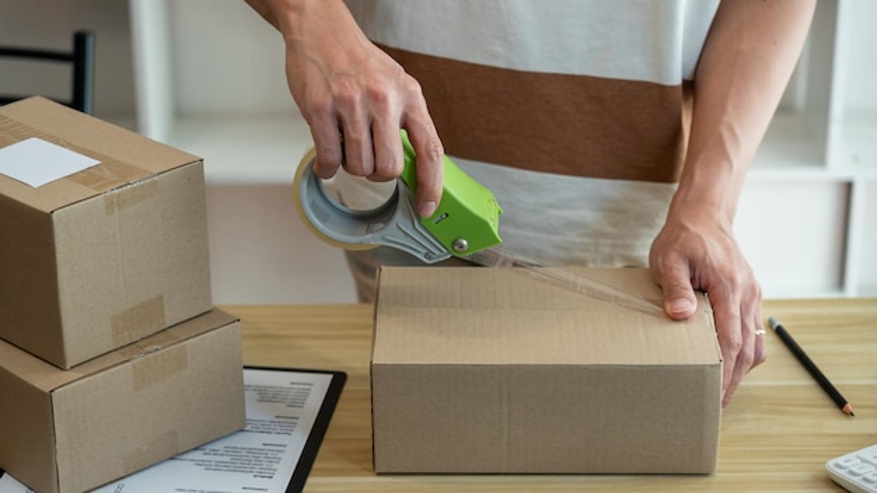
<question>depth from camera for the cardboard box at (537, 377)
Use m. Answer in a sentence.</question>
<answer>I'd estimate 1.51 meters.</answer>
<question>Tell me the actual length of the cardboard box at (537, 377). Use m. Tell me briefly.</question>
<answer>Around 0.29 meters, longest side.</answer>
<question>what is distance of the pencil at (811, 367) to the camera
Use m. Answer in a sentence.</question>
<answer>The pencil at (811, 367) sits about 1.70 meters away.</answer>
